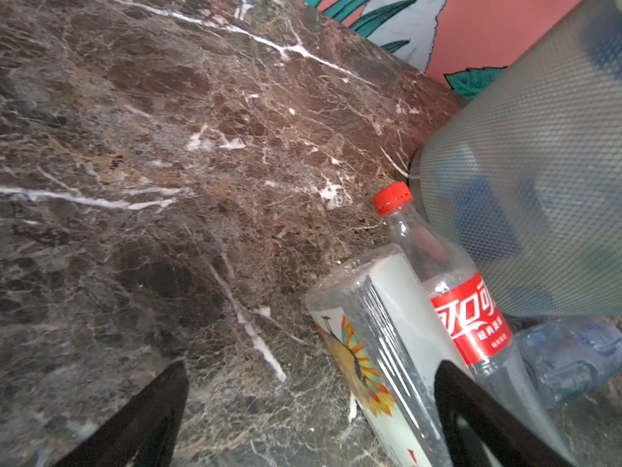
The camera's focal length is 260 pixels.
[request] What's the depth to the spot at (241, 143)?
(1) 18.0 inches
(2) 8.4 inches
[reply] (2)
[request] Which is more close to camera, the spot at (411, 362) or the spot at (119, 415)?
(1) the spot at (411, 362)
(2) the spot at (119, 415)
[reply] (2)
[request] What's the depth to the spot at (468, 224)?
(1) 28.2 inches
(2) 9.1 inches
(3) 13.3 inches
(4) 19.3 inches
[reply] (2)
[request] I'd like the distance from the camera to the spot at (137, 44).
(1) 3.4 inches
(2) 7.9 inches
(3) 5.2 inches
[reply] (2)
